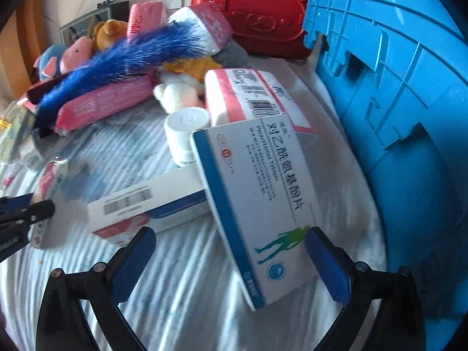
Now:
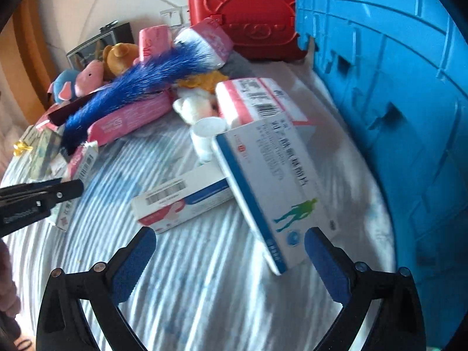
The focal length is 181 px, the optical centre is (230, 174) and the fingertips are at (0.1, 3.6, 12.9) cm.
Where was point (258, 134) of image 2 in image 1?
[249, 138]
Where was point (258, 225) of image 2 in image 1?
[234, 255]
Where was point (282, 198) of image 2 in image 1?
[269, 222]
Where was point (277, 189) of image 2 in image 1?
[265, 211]
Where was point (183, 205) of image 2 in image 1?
[148, 219]
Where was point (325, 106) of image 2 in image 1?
[327, 113]
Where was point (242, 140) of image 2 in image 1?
[228, 142]
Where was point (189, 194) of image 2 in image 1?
[155, 207]
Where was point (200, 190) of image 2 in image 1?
[169, 203]
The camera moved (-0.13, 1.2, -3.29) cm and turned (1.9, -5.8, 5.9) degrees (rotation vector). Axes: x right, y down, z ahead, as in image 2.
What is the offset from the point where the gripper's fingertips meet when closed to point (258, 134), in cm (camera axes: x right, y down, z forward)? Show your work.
In image 1: (249, 138)
Lens distortion: small
Without the rotation = (249, 138) rotated by (-1.9, 5.8, -5.9) degrees = (264, 141)
Parallax in y = 141 - 134 = 7 px, too small to triangulate
Depth: about 13.4 cm
Right of the camera = (x - centre x) * depth / focal length = (258 - 230) * 13.4 / 181 = 2.1 cm
Down from the camera = (y - centre y) * depth / focal length = (134 - 174) * 13.4 / 181 = -3.0 cm
Offset = (right, down, depth) - fingertips = (2.1, -3.0, 13.4) - (0.1, 3.6, 12.9) = (2.0, -6.6, 0.5) cm
Between the fingers? no
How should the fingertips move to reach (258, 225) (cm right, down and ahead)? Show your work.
In image 1: (234, 255)
Lens distortion: too large to triangulate
Depth: about 12.0 cm
Right of the camera = (x - centre x) * depth / focal length = (258 - 230) * 12.0 / 181 = 1.9 cm
Down from the camera = (y - centre y) * depth / focal length = (225 - 174) * 12.0 / 181 = 3.4 cm
Offset = (right, down, depth) - fingertips = (1.9, 3.4, 12.0) - (0.1, 3.6, 12.9) = (1.8, -0.2, -0.9) cm
Between the fingers? yes
